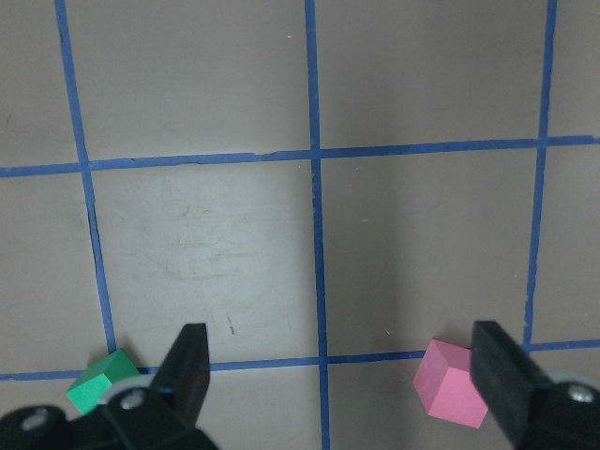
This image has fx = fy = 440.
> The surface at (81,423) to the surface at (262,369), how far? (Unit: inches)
Approximately 16.9 inches.
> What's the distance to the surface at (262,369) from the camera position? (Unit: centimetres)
Approximately 51.1 centimetres.
